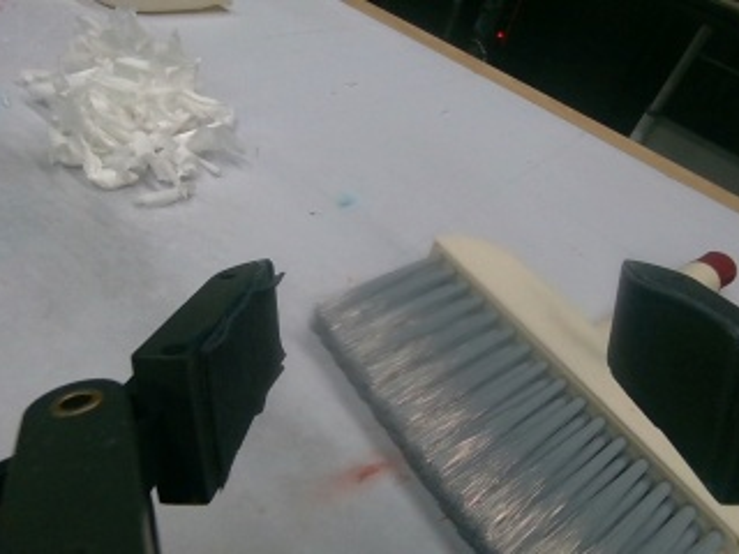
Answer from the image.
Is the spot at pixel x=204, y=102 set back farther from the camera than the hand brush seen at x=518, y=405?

Yep

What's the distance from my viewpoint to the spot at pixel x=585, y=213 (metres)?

0.325 m

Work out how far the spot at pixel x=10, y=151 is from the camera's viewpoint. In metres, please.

0.245 m

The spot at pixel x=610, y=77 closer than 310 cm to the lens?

Yep

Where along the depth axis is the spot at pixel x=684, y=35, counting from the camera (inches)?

53.7 in

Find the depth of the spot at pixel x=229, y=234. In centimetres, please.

23.6 cm

